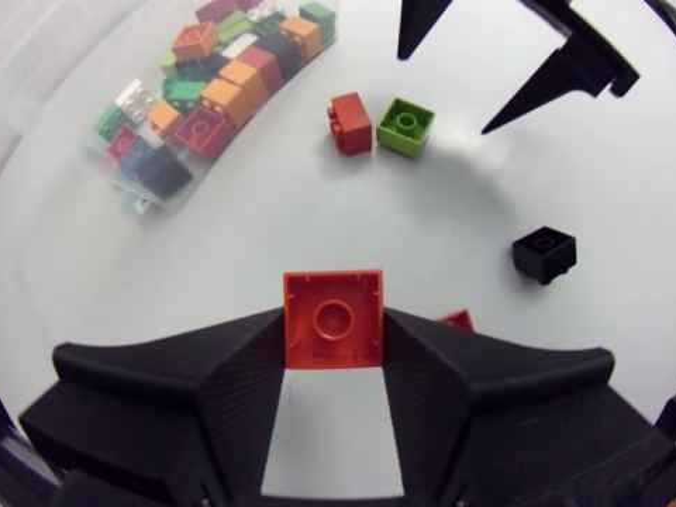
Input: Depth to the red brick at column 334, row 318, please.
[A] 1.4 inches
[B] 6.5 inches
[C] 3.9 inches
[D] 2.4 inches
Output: C
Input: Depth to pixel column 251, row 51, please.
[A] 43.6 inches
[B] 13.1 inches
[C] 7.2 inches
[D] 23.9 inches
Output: C
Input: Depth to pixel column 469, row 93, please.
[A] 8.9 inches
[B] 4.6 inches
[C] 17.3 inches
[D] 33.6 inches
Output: A
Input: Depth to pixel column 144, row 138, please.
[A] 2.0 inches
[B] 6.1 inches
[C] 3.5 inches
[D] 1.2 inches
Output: B
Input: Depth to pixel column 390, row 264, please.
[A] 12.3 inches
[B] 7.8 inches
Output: B
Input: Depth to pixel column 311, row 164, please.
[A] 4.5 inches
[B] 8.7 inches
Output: B
